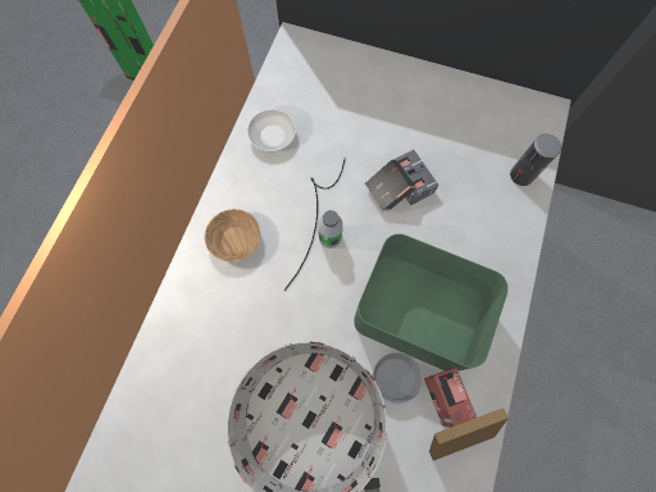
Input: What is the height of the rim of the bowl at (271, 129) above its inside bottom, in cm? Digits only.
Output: 2.4
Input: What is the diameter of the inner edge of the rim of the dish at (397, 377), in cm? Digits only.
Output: 9.0
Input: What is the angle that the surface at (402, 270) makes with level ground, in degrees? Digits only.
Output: 0
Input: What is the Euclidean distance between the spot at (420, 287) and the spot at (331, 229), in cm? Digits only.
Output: 22.5
